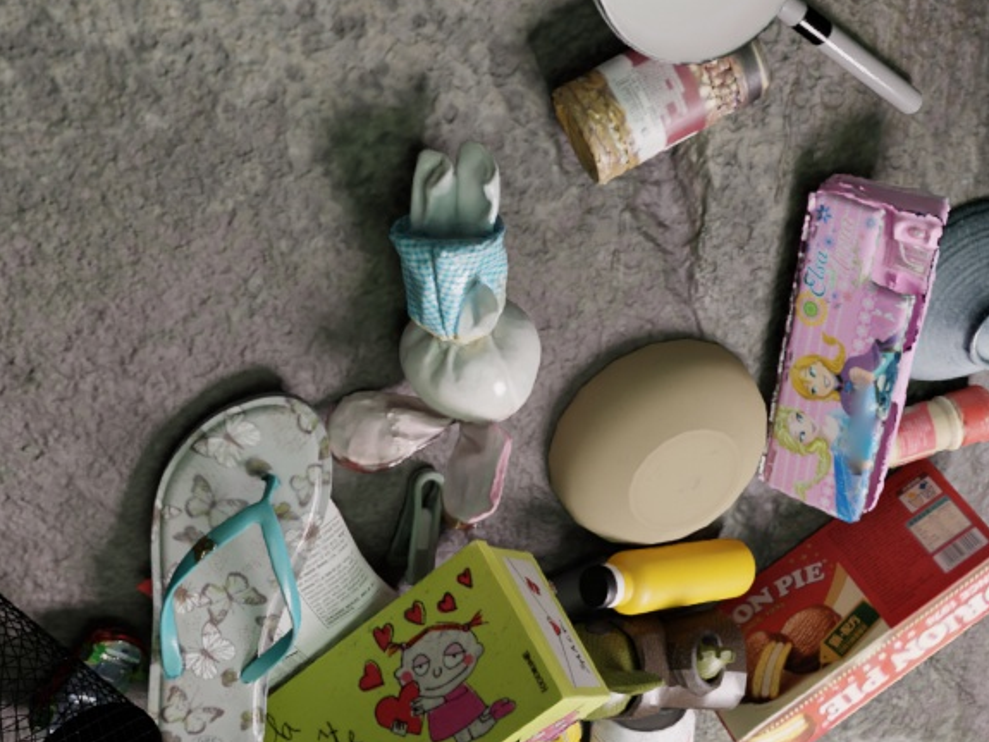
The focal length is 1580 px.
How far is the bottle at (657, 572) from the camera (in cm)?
108.6
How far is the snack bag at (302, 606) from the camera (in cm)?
100.2
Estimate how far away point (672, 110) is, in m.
0.822
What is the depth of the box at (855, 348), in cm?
101.2
